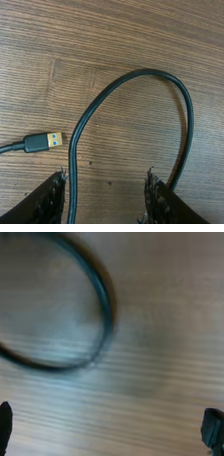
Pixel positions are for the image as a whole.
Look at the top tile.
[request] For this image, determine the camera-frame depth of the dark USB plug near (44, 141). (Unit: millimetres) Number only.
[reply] 171
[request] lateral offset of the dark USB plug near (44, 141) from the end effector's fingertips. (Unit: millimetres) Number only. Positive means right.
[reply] -53
